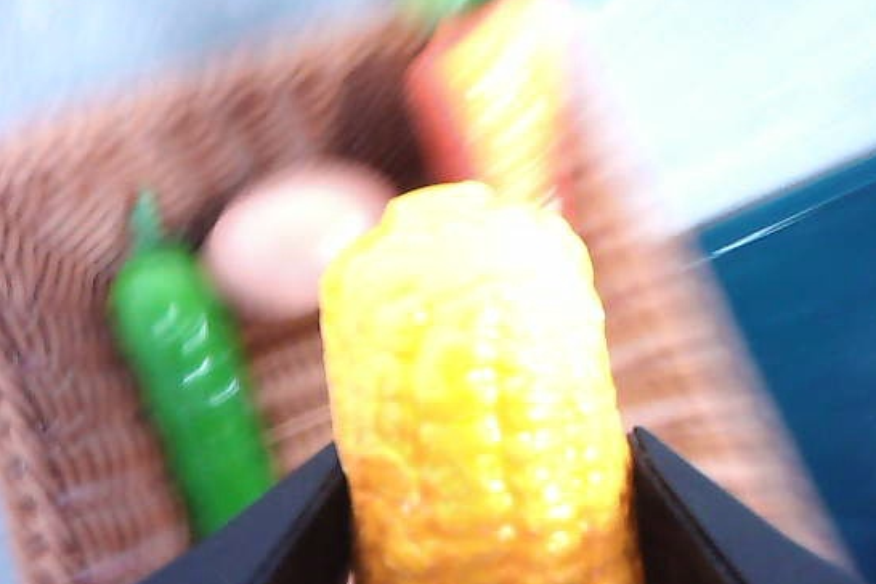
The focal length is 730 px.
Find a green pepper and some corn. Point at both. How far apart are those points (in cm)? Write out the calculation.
Green pepper: pixel (188, 371), depth ~ 21.9 cm
Corn: pixel (477, 419), depth ~ 9.1 cm
Offset across the image ~ 9.1 cm
Depth offset = 21.9 - 9.1 = 12.8 cm
Straight-line distance = sqrt(offset across the image**2 + depth offset**2) = sqrt(9.1**2 + 12.8**2) = 15.7 cm
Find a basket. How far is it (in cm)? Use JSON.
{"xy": [69, 371], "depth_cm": 21.3}
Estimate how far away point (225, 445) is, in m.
0.220
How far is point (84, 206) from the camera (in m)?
0.225
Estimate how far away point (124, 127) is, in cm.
21.5
